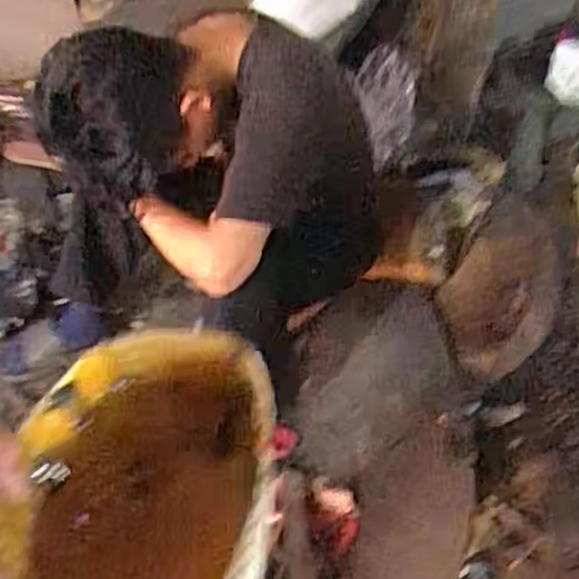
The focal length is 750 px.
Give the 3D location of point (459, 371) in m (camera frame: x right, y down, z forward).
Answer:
(0.321, 0.156, 1.385)

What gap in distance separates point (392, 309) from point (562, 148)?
0.64 meters

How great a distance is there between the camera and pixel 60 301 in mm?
1548

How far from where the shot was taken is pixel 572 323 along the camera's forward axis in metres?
1.45

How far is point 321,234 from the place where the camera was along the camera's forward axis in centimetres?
137.4

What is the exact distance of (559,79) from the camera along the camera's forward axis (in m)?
1.79

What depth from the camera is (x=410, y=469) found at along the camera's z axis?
1302 millimetres

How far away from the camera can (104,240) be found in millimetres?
1568

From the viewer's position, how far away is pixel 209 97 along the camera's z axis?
1.10 m

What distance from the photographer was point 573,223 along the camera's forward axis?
1.64 metres

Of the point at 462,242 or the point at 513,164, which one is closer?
the point at 462,242

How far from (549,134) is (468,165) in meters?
0.29

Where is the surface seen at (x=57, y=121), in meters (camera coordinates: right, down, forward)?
(-0.335, -0.239, 1.133)

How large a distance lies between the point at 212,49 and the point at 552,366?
2.729ft

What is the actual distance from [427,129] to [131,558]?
1341 mm

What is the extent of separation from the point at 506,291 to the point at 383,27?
58.7 centimetres

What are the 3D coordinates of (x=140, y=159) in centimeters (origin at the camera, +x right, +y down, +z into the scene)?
(-22.5, -19.4, 118.1)

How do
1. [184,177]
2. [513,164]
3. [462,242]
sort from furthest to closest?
1. [513,164]
2. [462,242]
3. [184,177]

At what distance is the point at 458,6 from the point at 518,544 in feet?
3.34

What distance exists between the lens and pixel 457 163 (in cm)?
160.1

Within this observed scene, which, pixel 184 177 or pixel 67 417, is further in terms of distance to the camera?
pixel 184 177

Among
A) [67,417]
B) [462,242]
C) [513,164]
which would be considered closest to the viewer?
[67,417]
